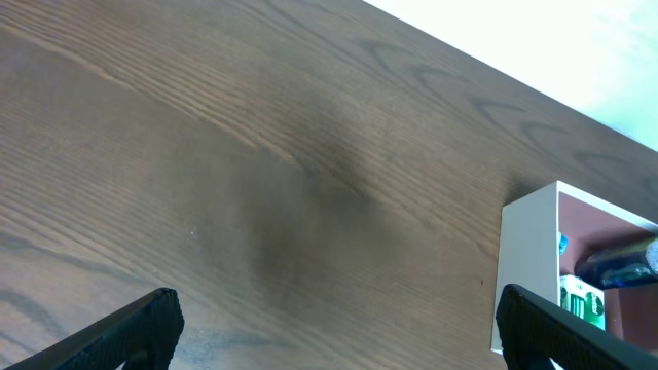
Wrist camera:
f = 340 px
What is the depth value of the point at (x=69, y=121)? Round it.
around 0.36 m

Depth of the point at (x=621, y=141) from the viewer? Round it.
around 0.59 m

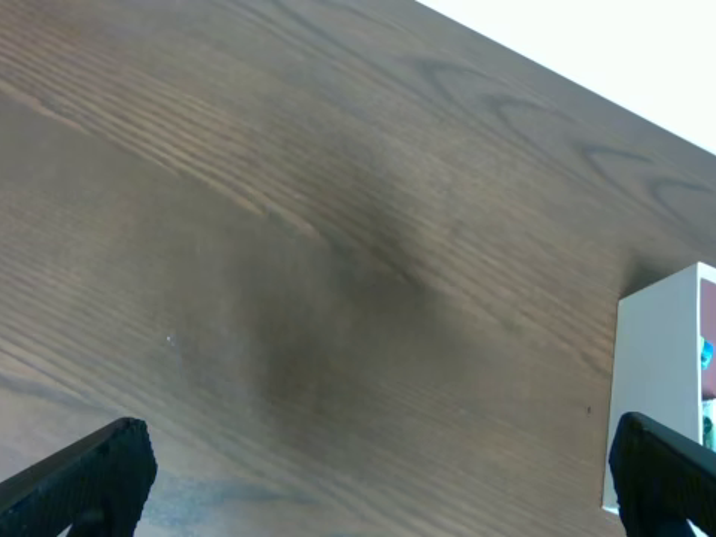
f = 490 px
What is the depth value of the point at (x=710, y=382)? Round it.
around 0.44 m

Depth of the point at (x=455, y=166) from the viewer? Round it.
around 0.47 m

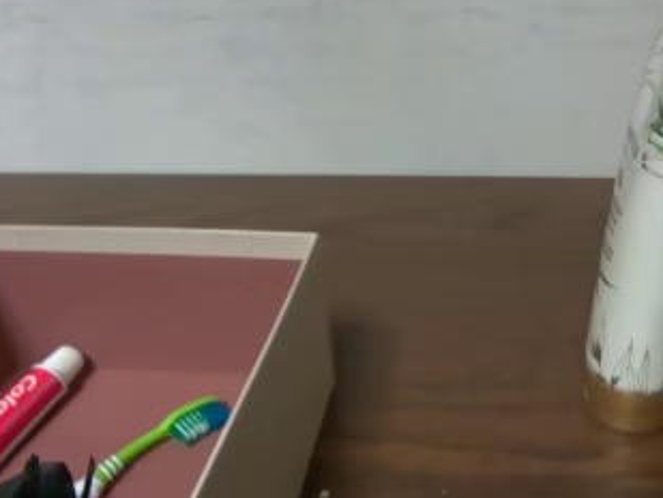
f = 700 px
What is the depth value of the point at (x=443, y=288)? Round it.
around 0.45 m

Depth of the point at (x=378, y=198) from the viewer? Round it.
around 0.58 m

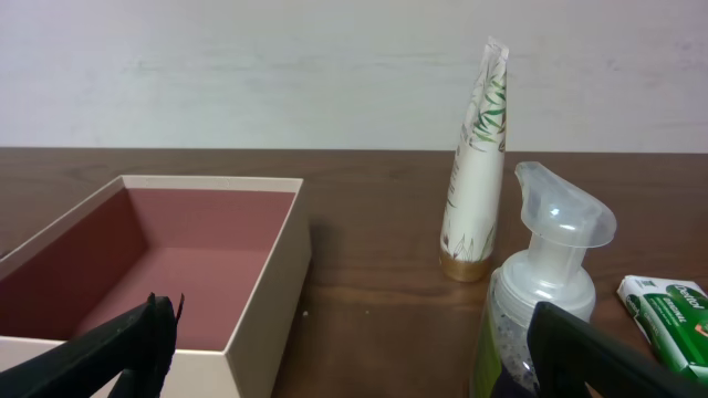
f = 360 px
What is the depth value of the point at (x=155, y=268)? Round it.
around 0.37 m

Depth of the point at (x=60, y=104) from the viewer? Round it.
around 0.64 m

